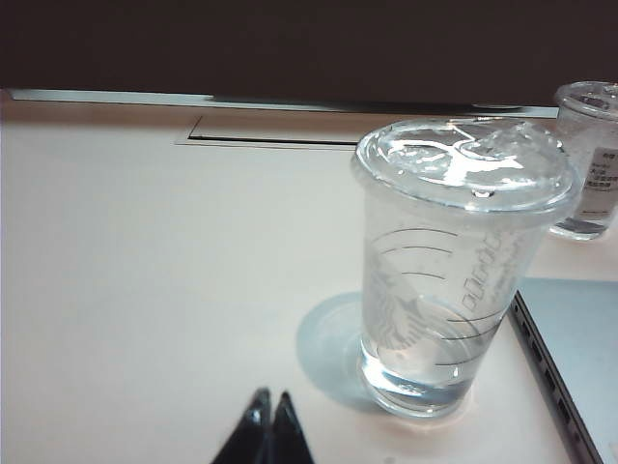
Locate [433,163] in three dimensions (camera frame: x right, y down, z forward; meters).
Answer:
(0.050, -0.030, 0.189)

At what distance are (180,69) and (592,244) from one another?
0.590m

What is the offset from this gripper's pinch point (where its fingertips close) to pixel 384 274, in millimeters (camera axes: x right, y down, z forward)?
(41, -19, 108)

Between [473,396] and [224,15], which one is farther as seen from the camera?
[224,15]

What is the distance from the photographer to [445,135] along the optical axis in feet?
0.698

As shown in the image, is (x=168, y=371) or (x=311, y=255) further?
(x=311, y=255)

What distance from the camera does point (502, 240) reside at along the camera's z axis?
0.177 m

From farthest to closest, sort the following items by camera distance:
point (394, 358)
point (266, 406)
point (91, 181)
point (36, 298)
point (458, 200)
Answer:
point (91, 181) > point (36, 298) > point (266, 406) > point (394, 358) > point (458, 200)

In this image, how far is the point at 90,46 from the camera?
0.650 meters

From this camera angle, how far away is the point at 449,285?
0.628 ft

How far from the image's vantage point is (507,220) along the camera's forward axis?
0.549 ft

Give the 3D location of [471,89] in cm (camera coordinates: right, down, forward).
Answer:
(23.6, -21.9, 67.2)

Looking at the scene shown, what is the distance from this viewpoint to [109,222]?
1.342ft

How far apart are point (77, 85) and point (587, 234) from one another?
2.367ft

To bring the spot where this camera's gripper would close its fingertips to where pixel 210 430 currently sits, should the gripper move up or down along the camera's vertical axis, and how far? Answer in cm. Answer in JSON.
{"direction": "down", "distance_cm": 6.9}

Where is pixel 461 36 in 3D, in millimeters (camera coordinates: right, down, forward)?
(204, -279, 626)

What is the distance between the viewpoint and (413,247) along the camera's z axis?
18.7 cm

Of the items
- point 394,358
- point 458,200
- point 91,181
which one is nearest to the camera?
point 458,200

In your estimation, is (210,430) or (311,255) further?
(311,255)

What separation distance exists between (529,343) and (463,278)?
143 millimetres

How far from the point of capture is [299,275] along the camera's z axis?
35.5 cm

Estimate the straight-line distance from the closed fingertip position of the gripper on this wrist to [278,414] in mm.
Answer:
165

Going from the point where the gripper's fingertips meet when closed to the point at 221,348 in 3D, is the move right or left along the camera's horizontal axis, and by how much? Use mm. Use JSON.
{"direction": "left", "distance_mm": 53}

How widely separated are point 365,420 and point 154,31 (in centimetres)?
61.1

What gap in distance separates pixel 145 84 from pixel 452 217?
0.644m

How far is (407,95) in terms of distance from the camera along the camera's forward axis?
2.231 ft

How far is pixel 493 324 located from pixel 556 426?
8.8 centimetres
